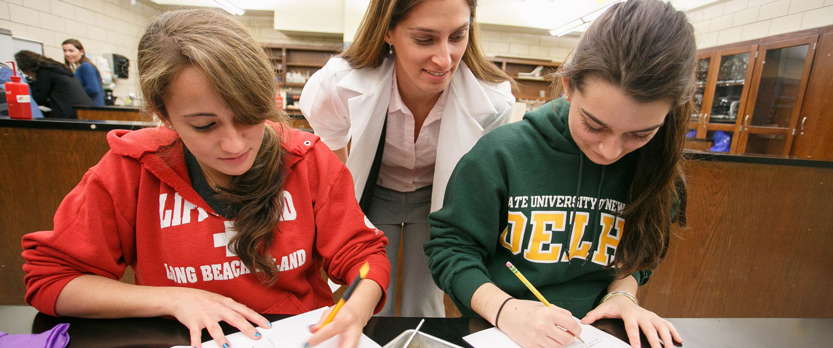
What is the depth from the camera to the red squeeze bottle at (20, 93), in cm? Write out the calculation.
Edge pixels: (12, 61), (21, 118)
Physical size parallel to the image plane ≈ 24.7 cm
Apparent size = √((21 − 12)² + (118 − 61)²) = 58 px
Focal length ≈ 400 px
Distance = focal length × physical size ÷ apparent size = 400 × 24.7 ÷ 58 = 170.3 cm
